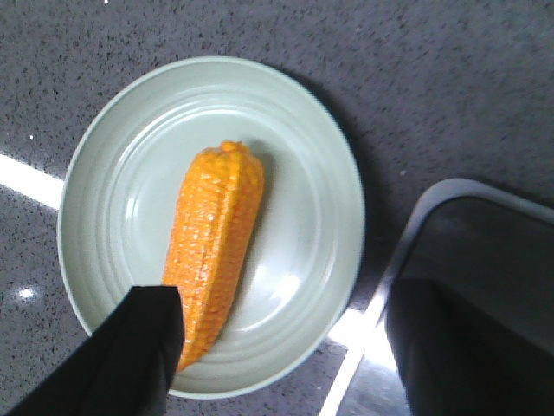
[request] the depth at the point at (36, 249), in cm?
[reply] 31.4 centimetres
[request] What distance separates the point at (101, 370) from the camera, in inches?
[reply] 3.0 inches
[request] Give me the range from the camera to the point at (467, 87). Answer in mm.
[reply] 244 millimetres
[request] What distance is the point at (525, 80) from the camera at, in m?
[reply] 0.237 metres
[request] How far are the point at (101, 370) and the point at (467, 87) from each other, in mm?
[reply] 238 millimetres
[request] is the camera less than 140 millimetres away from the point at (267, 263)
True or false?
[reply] False
